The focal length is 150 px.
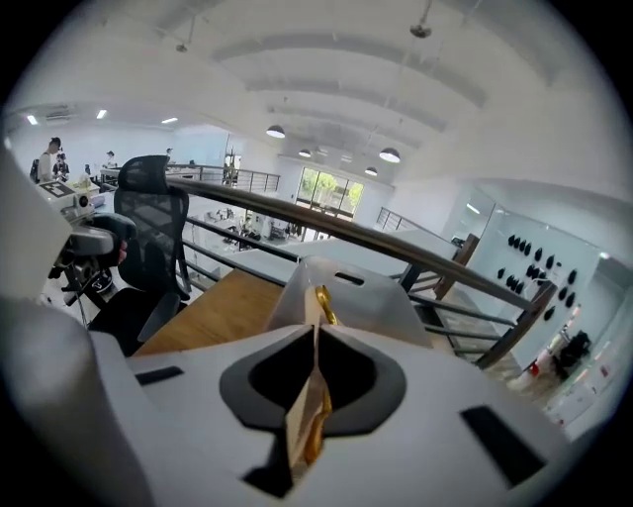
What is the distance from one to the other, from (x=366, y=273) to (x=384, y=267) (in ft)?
6.320

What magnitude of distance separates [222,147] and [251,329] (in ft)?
23.466

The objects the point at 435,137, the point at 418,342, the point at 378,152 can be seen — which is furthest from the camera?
the point at 378,152

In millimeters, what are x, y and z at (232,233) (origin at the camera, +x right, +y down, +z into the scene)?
(-437, -90, 722)

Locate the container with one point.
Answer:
[372, 303]

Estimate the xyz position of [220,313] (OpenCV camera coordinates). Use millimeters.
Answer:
(-286, 189, 381)

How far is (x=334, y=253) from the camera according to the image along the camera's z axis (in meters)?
2.118

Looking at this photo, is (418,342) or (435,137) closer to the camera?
(418,342)

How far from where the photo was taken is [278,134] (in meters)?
3.344

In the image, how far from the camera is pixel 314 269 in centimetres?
33.6

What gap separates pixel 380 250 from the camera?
1.867 ft

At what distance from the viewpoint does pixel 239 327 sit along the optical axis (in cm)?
36.6

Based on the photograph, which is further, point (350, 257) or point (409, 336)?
point (350, 257)

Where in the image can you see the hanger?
(314, 406)

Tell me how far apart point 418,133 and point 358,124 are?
1896mm

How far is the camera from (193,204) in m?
3.407

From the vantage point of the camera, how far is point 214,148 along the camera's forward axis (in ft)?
15.463

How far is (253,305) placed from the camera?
17.65 inches

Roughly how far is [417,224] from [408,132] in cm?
275.2
